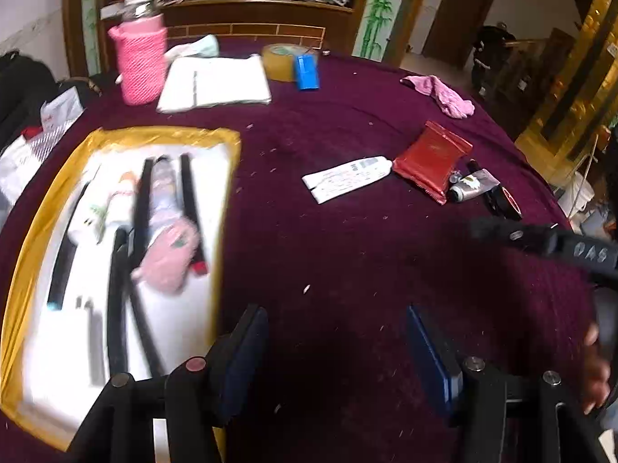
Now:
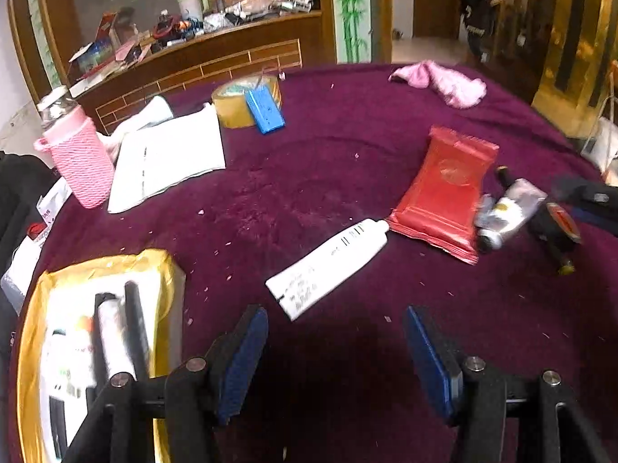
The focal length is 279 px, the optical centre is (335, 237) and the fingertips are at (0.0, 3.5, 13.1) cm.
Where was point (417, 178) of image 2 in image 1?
[412, 146]
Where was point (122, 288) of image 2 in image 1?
[178, 158]
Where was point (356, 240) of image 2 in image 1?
[370, 166]
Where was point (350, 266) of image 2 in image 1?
[365, 179]
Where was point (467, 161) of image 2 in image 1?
[449, 147]
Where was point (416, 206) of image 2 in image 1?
[410, 161]
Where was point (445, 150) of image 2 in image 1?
[435, 136]
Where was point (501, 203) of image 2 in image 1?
[468, 177]
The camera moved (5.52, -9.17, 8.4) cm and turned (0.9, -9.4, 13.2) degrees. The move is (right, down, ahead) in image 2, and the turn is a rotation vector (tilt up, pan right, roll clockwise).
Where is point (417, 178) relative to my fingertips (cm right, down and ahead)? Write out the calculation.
In image 1: (412, 146)
Lens distortion: too large to triangulate
Depth ≈ 25.2 cm
Right of the camera ≈ 7.8 cm
Down from the camera ≈ -5.6 cm
From the fingertips = (right, down, depth) - fingertips = (7.8, -5.6, 25.2) - (0.0, 3.5, 13.1) = (7.8, -9.1, 12.1) cm
Between the fingers? no
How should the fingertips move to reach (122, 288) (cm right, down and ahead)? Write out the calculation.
In image 1: (178, 158)
Lens distortion: too large to triangulate
Depth ≈ 19.4 cm
Right of the camera ≈ -19.1 cm
Down from the camera ≈ 4.6 cm
From the fingertips = (right, down, depth) - fingertips = (-19.1, 4.6, 19.4) - (0.0, 3.5, 13.1) = (-19.1, 1.1, 6.3) cm
Between the fingers? no
